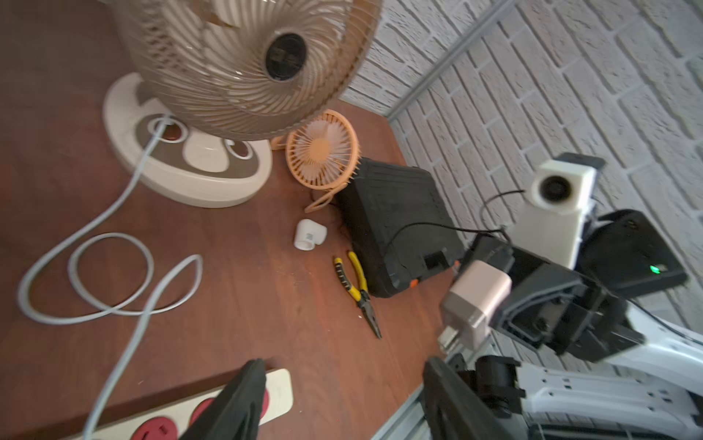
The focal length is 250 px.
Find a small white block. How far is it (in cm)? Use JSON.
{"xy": [310, 235], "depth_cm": 40.6}
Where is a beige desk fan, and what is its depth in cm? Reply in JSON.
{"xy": [235, 57], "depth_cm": 21.2}
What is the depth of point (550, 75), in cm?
59.0
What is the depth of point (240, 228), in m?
0.37
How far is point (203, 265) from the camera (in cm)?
31.5
